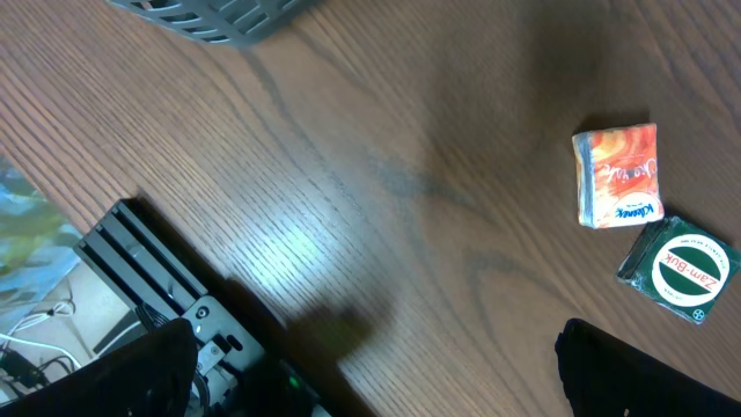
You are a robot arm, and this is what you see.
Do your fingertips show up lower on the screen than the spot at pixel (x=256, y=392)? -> no
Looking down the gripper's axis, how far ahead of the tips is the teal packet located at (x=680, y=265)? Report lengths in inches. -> approx. 6.5 inches
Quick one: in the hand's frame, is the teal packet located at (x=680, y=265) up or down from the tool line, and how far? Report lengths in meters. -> 0.090 meters down
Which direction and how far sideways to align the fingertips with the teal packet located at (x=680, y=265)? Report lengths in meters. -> 0.233 meters right
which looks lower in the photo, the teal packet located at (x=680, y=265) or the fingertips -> the fingertips
